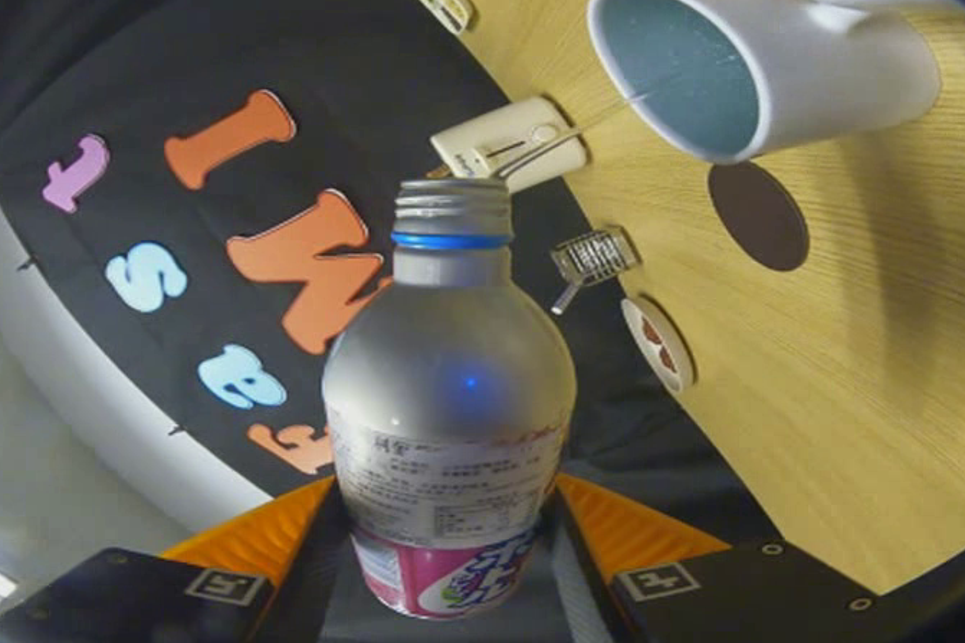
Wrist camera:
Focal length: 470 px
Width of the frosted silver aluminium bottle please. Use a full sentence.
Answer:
Width-wise, the frosted silver aluminium bottle comes in at 5.6 cm.
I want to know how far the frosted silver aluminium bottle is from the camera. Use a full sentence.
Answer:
The z-distance from the camera to the frosted silver aluminium bottle is 9.1 cm.
